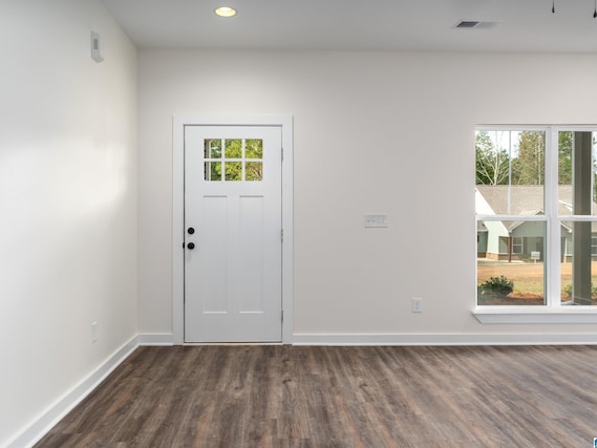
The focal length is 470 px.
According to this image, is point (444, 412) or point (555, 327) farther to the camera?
point (555, 327)

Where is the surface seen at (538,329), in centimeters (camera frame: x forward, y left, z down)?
(437, -221, 98)

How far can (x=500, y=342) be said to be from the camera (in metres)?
4.33

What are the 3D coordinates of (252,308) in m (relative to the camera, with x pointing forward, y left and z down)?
(4.22, 0.42, 0.77)

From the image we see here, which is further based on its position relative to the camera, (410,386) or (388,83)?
(388,83)

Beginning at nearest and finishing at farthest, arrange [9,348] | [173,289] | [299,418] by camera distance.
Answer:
[9,348], [299,418], [173,289]

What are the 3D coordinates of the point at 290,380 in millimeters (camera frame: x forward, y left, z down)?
(3298, 61, 1105)

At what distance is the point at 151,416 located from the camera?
8.77 ft

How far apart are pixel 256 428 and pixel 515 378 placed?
2000 mm

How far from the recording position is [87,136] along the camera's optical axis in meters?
3.04

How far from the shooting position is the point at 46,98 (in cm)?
249

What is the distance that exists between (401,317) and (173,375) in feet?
6.84

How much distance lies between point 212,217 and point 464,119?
8.14 ft

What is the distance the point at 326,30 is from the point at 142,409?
3098 millimetres

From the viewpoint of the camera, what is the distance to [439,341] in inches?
169

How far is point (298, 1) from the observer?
3.26m

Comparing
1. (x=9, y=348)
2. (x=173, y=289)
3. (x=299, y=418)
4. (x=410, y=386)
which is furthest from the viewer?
(x=173, y=289)

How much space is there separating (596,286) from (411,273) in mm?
1803

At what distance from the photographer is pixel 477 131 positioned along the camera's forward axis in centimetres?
442

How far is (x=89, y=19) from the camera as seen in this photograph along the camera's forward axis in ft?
10.1

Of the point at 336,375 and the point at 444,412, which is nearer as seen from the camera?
the point at 444,412

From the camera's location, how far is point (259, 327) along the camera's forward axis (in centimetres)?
422

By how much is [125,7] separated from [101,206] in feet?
4.74
